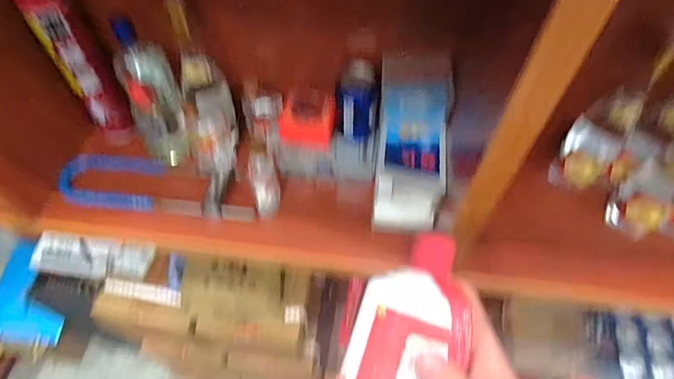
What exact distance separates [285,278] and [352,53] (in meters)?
0.52

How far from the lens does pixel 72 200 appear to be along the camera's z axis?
68.0cm

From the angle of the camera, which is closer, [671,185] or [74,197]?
[671,185]

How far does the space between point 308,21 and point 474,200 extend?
38.7cm

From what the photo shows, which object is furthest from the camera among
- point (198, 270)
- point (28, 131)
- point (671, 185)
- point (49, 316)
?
point (49, 316)

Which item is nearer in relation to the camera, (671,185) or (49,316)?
(671,185)

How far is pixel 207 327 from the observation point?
0.88 metres

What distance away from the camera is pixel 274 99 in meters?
0.68

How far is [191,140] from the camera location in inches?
27.52

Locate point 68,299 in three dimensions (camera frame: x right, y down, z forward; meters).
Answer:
(-0.826, 0.338, 1.274)

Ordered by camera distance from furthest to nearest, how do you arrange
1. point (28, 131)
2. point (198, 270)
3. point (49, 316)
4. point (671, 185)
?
point (49, 316) → point (198, 270) → point (28, 131) → point (671, 185)

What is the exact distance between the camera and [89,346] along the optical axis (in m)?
1.51

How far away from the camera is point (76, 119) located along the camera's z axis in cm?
71.3

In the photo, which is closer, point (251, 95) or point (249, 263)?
point (251, 95)

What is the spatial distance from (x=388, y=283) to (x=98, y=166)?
0.63 m

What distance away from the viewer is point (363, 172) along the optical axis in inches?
26.42

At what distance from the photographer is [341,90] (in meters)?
0.61

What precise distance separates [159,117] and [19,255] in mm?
1045

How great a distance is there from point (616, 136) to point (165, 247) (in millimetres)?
910

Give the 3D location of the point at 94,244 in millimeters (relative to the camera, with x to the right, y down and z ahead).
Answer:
(-653, 149, 1117)

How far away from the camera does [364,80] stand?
59.0cm

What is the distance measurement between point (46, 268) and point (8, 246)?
0.41 metres

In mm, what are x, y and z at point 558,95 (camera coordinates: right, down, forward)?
(167, -71, 313)
